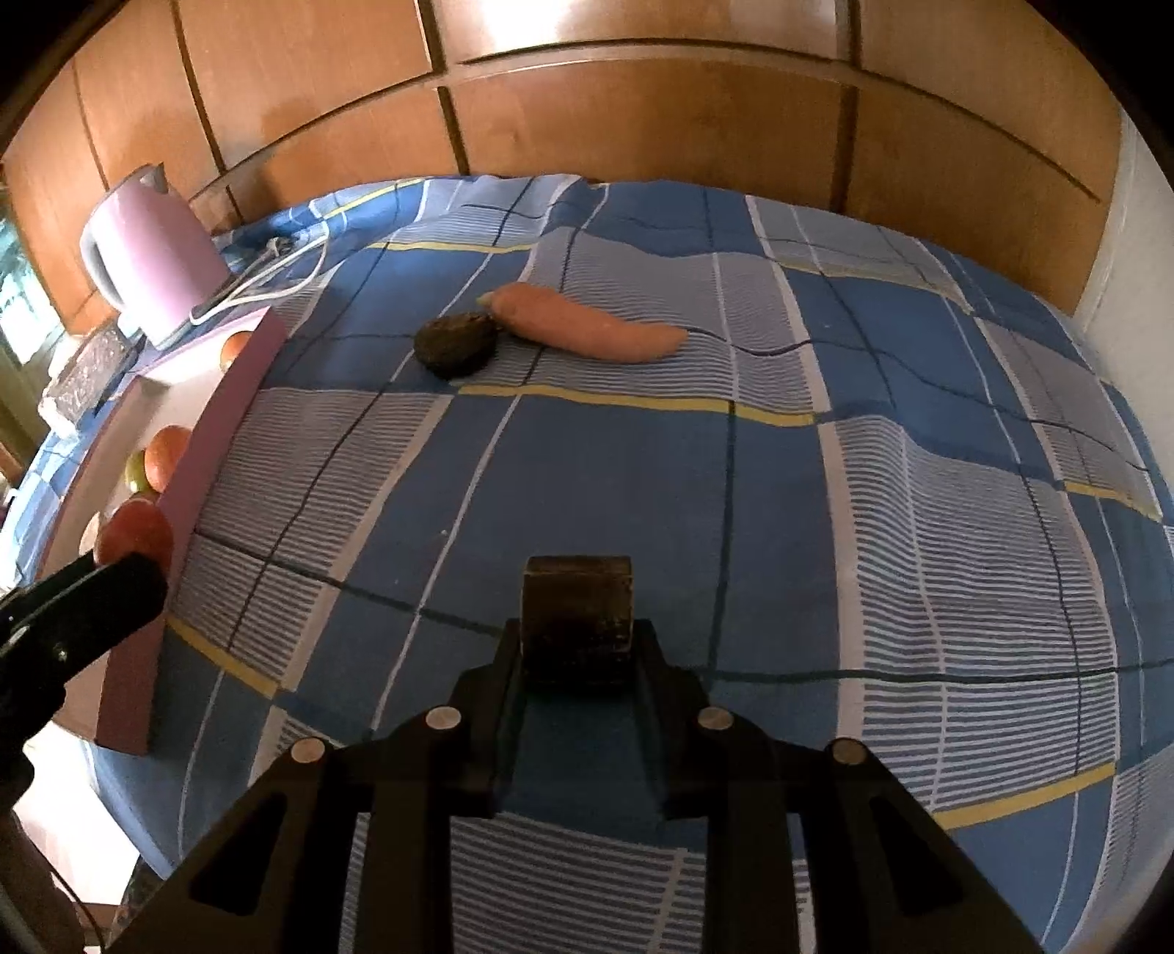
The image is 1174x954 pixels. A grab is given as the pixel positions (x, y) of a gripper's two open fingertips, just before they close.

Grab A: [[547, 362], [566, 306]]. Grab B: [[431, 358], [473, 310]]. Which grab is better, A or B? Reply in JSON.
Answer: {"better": "A", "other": "finger_hits_object"}

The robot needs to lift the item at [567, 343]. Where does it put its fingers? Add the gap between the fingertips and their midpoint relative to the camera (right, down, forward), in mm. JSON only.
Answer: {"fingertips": [[508, 367], [606, 308]], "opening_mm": 67, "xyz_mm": [-8, -87, 210]}

